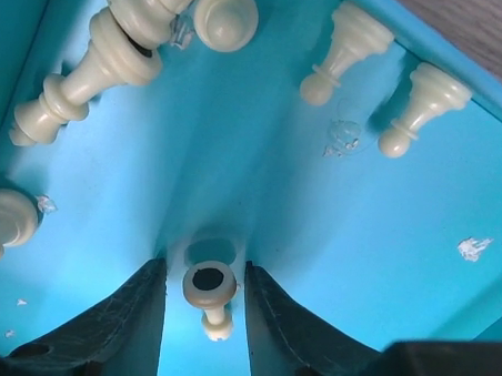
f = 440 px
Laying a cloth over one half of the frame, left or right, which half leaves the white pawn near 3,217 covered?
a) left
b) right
a
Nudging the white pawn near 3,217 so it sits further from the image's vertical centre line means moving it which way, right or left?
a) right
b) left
b
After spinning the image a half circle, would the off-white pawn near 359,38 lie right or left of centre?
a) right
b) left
b
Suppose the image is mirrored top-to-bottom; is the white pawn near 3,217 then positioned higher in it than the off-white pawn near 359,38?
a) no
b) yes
b
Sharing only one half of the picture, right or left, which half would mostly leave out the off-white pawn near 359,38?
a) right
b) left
b
